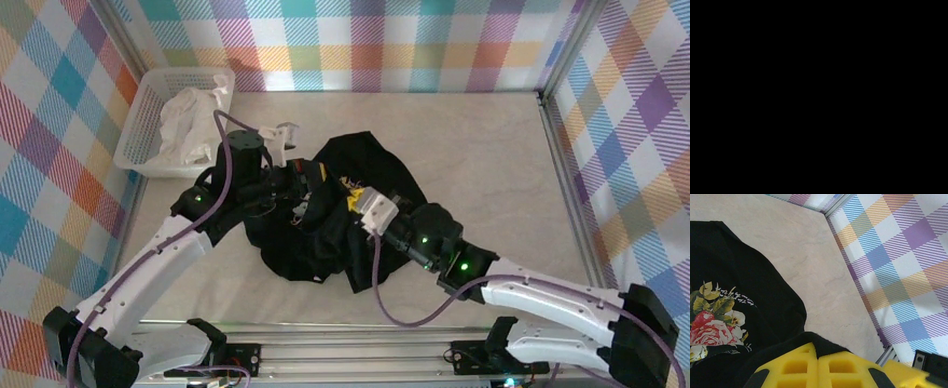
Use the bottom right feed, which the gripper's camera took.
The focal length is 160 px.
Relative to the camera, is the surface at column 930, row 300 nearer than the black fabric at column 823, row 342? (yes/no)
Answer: No
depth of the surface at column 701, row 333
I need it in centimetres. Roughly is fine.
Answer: 28 centimetres
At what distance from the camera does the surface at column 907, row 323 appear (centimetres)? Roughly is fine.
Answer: 68 centimetres
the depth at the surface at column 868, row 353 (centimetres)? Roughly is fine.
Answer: 59 centimetres
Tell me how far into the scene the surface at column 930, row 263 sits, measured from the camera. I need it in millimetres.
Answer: 595 millimetres
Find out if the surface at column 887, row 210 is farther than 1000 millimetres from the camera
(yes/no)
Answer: No
